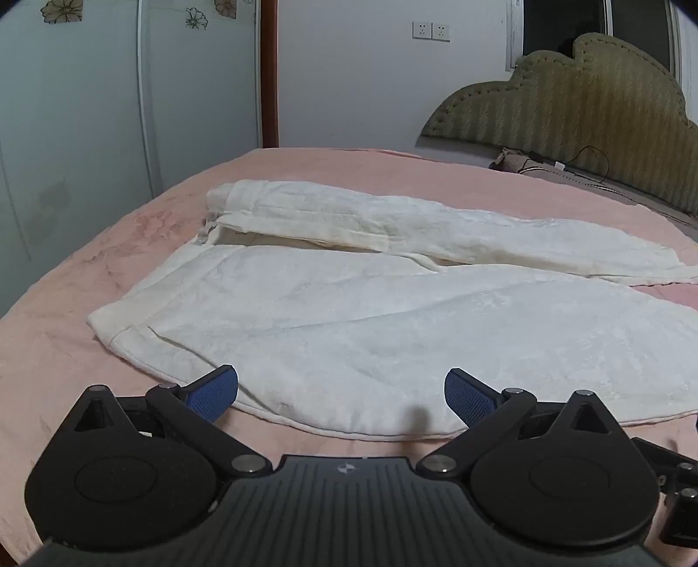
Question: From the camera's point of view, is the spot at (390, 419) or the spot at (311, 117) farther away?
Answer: the spot at (311, 117)

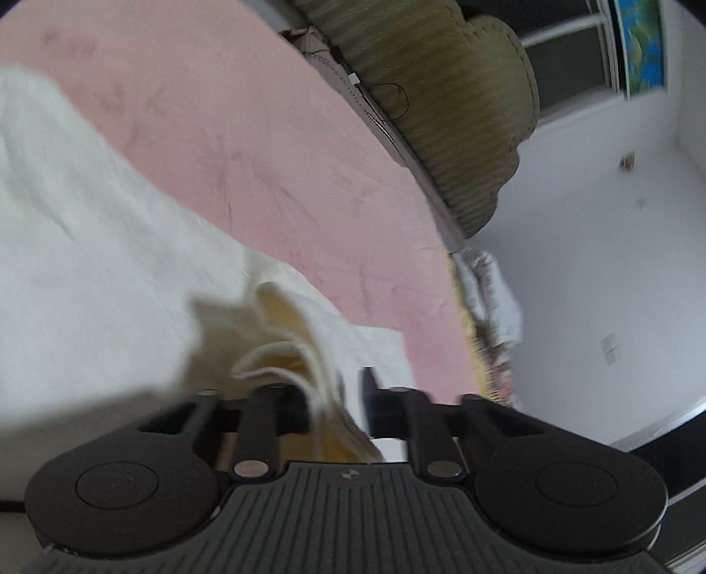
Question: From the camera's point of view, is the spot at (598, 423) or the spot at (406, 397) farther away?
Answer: the spot at (598, 423)

